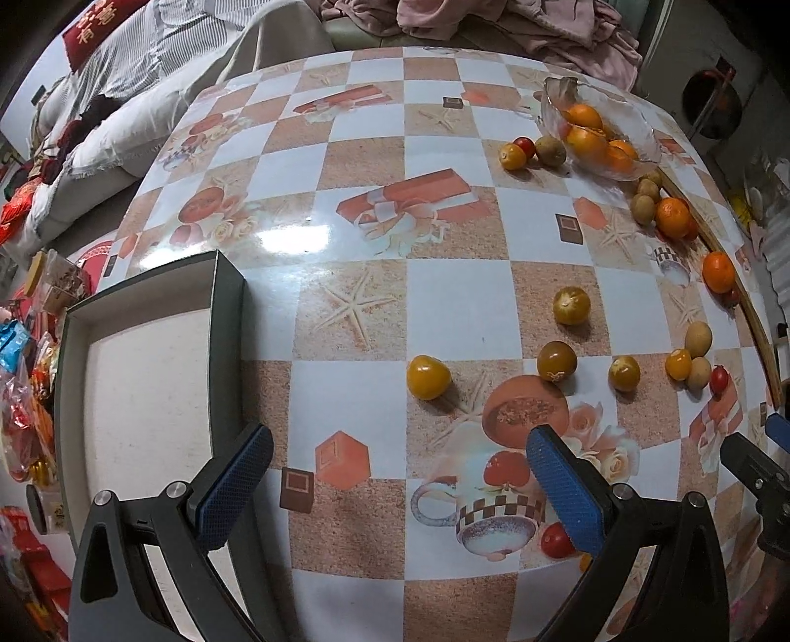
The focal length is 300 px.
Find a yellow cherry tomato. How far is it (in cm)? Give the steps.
Position in the image: (429, 378)
Opposite edges: (407, 368), (446, 388)
Apparent size = √((446 − 407)² + (388 − 368)²) = 44 px
Actual size ≈ 2.2 cm
Depth = focal length × actual size ÷ apparent size = 300 × 2.2 ÷ 44 = 15.0 cm
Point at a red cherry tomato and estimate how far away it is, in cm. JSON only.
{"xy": [555, 542], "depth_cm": 12.4}
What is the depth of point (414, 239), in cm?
18.8
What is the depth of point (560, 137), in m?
0.191
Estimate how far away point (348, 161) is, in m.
0.213
